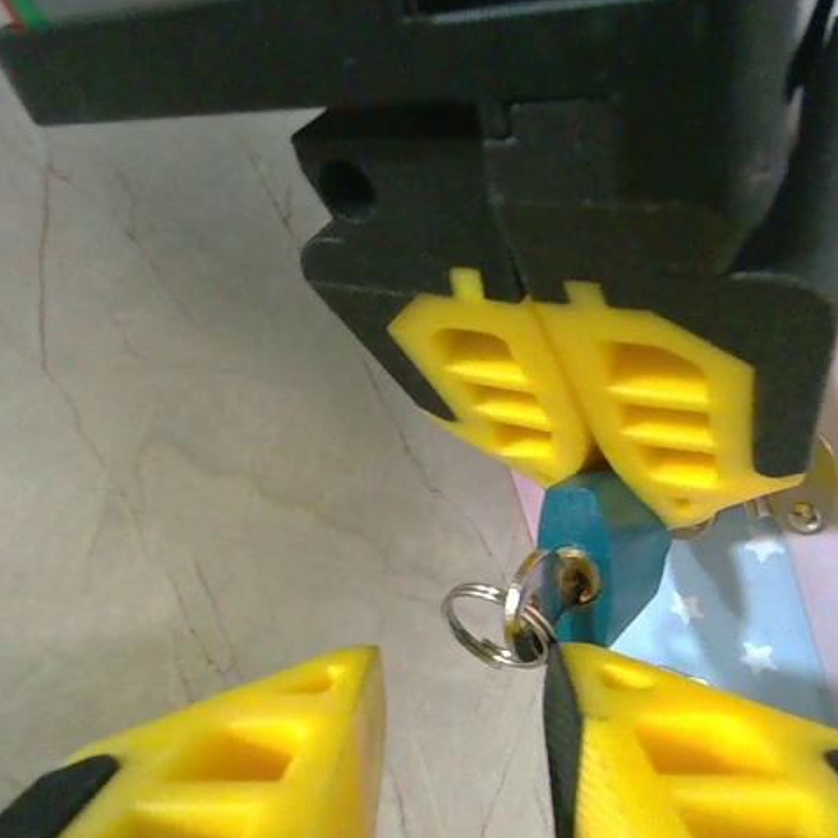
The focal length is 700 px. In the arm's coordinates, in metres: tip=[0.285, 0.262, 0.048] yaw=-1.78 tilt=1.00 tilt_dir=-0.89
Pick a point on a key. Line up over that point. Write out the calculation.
Key: at (570, 573)
Spot straight below the gripper: (315, 664)
Offset right in the image: about 0.014 m
Offset up in the image: about 0.014 m
Image right, in the arm's axes = (cos(yaw), sin(yaw)) = (cos(-1.78), sin(-1.78)) = (-0.208, -0.978)
Image up, in the arm's axes = (-sin(yaw), cos(yaw)) = (0.978, -0.208)
Move = offset right * image right + offset up * image up = 0.014 * (-0.208, -0.978) + 0.014 * (0.978, -0.208) = (0.011, -0.017) m
Goal = tip + move = (0.285, 0.262) + (0.011, -0.017) = (0.296, 0.245) m
Distance to move = sqrt(0.011^2 + (-0.017)^2) = 0.02025 m
Lined up before the move (within 0.02 m)? 0.02025 >= 0.02, so no
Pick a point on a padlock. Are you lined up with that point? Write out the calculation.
Padlock: at (605, 541)
Spot straight below the gripper: (315, 664)
Offset right in the image: about 0.016 m
Offset up in the image: about 0.019 m
Image right, in the arm's axes = (cos(yaw), sin(yaw)) = (cos(-1.78), sin(-1.78)) = (-0.208, -0.978)
Image up, in the arm's axes = (-sin(yaw), cos(yaw)) = (0.978, -0.208)
Move = offset right * image right + offset up * image up = 0.016 * (-0.208, -0.978) + 0.019 * (0.978, -0.208) = (0.015, -0.020) m
Goal = tip + move = (0.285, 0.262) + (0.015, -0.020) = (0.300, 0.242) m
Distance to move = sqrt(0.015^2 + (-0.020)^2) = 0.025 m
Lined up (within 0.02 m)? 0.025 >= 0.02, so no
